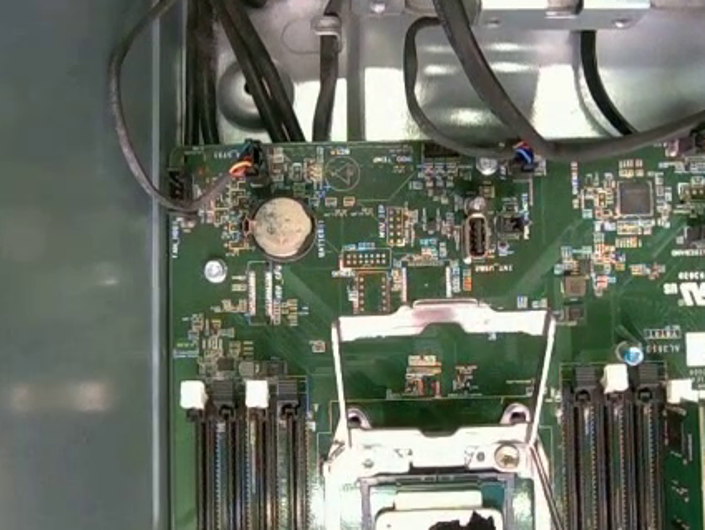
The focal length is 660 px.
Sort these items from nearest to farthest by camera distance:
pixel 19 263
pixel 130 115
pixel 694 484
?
1. pixel 19 263
2. pixel 694 484
3. pixel 130 115

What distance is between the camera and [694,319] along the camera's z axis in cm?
21.8

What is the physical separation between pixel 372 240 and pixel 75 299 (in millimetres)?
96

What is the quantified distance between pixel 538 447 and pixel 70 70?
18.0 centimetres

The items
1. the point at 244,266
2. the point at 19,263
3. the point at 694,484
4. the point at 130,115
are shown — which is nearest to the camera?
the point at 19,263

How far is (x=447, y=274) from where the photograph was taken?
8.87 inches

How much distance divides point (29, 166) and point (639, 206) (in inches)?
7.31

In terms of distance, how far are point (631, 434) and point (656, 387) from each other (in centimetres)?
2.0

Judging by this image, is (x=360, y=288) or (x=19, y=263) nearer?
(x=19, y=263)

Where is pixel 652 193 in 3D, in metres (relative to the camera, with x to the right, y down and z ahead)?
(0.105, -0.025, 0.222)

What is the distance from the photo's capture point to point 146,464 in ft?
0.710

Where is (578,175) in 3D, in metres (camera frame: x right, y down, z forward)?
(0.079, -0.031, 0.224)

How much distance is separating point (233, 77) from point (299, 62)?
25 mm

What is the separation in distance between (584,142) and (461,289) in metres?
0.065

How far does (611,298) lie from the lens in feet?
0.724

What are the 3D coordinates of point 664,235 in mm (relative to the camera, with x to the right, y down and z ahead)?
(109, -10, 221)

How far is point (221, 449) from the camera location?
22.4cm

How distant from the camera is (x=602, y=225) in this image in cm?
22.3

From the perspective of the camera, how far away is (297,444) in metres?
0.223

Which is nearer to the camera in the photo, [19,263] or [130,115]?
[19,263]

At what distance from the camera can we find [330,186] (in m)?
0.230

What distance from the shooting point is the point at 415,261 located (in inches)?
8.91

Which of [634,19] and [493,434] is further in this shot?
[493,434]
